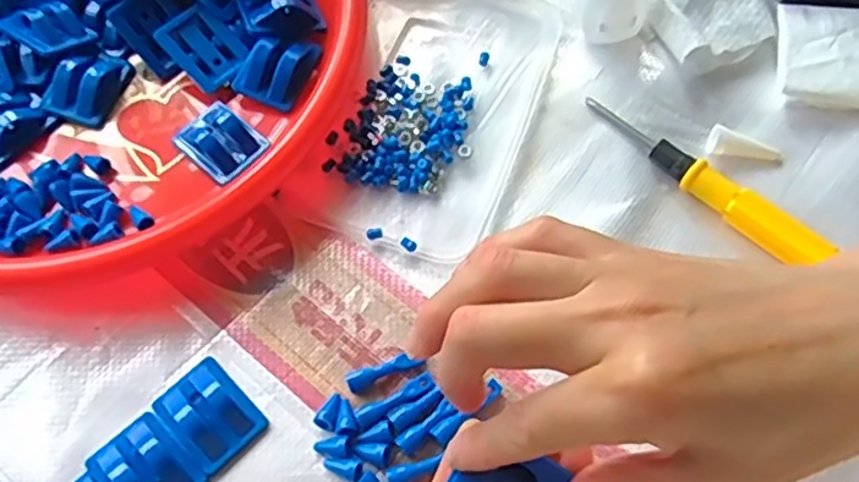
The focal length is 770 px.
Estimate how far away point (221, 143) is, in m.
0.39
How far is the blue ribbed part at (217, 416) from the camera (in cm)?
33.9
